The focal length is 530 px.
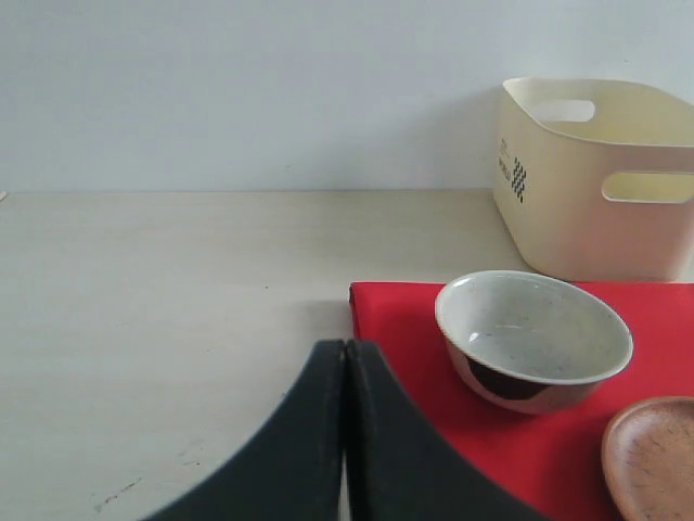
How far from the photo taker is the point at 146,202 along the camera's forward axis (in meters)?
0.641

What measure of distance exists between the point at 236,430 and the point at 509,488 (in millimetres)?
169

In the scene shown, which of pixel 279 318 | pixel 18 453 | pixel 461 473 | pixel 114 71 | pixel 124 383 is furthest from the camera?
pixel 114 71

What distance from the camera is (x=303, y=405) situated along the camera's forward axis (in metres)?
0.087

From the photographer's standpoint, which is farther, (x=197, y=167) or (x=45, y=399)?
(x=197, y=167)

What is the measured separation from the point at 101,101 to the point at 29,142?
0.340 feet

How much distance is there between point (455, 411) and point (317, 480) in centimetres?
30.3

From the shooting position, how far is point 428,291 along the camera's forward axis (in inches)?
18.00

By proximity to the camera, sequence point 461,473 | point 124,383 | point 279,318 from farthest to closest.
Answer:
1. point 279,318
2. point 124,383
3. point 461,473

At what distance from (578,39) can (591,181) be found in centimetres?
22.7

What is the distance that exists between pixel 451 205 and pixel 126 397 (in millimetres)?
413

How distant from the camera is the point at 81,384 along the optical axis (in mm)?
382

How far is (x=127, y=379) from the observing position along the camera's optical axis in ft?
1.268

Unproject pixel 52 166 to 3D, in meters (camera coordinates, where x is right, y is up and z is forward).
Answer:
(-0.348, 0.083, 0.641)

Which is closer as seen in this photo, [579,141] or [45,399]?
[45,399]

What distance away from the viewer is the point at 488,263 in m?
0.528

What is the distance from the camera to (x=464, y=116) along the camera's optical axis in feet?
2.068

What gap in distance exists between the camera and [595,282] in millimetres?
476

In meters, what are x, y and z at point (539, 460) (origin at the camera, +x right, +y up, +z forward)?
(0.115, -0.132, 0.318)

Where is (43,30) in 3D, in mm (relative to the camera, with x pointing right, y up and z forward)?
(-315, 214, 563)

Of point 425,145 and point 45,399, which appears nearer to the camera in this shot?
point 45,399

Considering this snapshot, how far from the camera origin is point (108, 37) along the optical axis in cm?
57.0

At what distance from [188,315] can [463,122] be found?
15.15 inches
